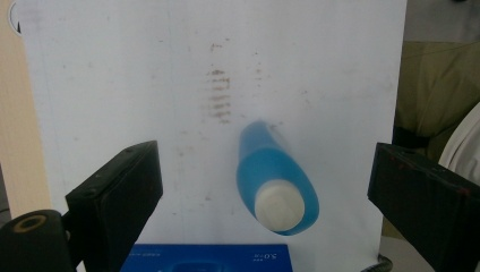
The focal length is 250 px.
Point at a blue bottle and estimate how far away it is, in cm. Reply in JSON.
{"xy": [275, 188], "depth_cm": 15.5}
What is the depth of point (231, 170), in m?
0.356
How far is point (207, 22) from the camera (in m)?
0.320
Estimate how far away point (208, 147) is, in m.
0.351
